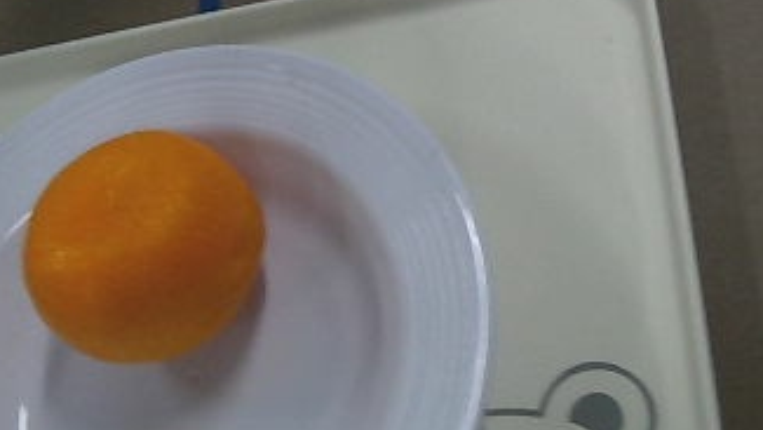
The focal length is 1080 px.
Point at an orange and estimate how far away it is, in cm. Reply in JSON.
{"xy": [146, 233], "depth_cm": 33.0}
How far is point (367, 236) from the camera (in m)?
0.37
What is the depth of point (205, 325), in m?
0.34
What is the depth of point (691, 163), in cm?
36.1
